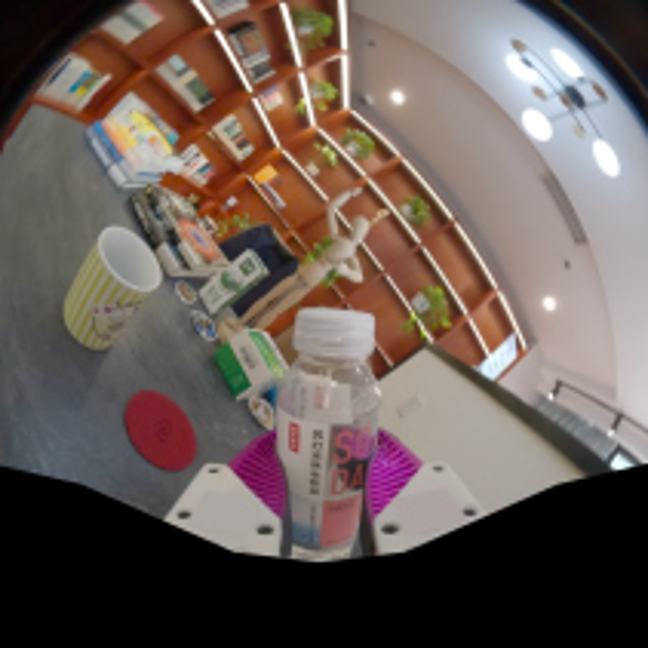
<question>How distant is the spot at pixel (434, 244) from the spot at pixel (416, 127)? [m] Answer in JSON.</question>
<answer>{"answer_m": 1.166}</answer>
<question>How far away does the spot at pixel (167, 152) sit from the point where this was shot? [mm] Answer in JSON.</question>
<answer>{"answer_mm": 450}</answer>
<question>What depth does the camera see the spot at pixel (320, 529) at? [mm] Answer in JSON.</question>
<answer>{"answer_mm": 101}</answer>
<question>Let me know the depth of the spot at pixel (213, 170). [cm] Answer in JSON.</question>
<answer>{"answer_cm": 205.6}</answer>
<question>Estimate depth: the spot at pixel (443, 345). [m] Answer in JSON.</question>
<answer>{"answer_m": 2.518}</answer>
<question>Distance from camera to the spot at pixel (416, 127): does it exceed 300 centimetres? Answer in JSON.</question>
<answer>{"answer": false}</answer>
